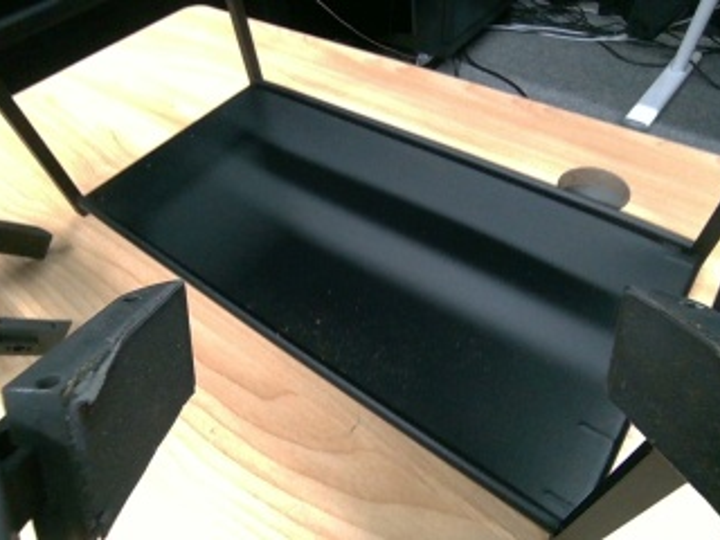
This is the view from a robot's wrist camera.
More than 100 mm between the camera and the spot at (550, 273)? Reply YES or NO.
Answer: YES
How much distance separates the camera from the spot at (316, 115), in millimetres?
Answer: Maybe 394 mm.
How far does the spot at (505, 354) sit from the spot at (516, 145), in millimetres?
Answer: Around 191 mm, point to point.
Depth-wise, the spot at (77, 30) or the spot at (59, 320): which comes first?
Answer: The spot at (59, 320) is nearer.
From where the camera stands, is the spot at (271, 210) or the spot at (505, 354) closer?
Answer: The spot at (505, 354), by the look of it.
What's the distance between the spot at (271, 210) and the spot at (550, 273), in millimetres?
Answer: I'd say 180 mm.
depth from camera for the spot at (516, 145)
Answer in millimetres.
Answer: 372 mm or so.
